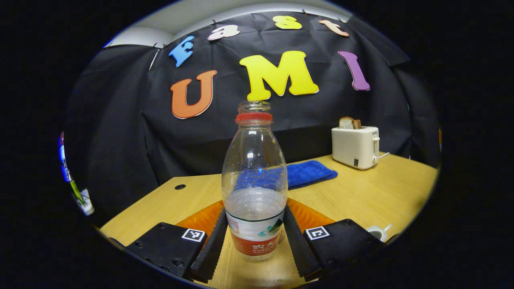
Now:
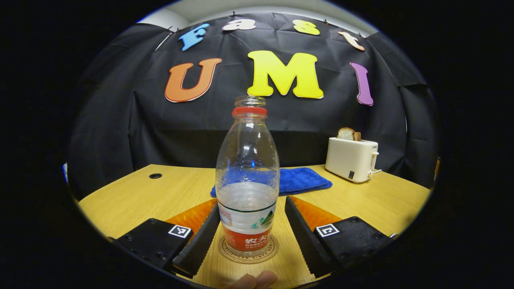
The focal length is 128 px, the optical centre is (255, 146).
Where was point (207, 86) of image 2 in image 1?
[210, 99]
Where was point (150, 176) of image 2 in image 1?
[175, 188]
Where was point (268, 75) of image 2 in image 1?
[263, 79]
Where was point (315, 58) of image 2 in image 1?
[303, 54]
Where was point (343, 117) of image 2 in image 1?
[342, 106]
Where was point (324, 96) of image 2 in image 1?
[320, 89]
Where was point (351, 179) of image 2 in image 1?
[357, 166]
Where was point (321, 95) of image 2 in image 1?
[317, 89]
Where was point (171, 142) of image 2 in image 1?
[188, 154]
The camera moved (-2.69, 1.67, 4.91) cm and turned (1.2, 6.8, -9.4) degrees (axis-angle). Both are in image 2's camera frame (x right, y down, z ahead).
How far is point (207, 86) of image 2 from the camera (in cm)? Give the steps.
Same point in image 1: (210, 99)
Lens distortion: too large to triangulate
Estimated depth ≈ 46.0 cm
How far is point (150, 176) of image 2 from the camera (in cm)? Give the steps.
Same point in image 1: (175, 188)
Lens distortion: too large to triangulate
Estimated depth ≈ 32.9 cm
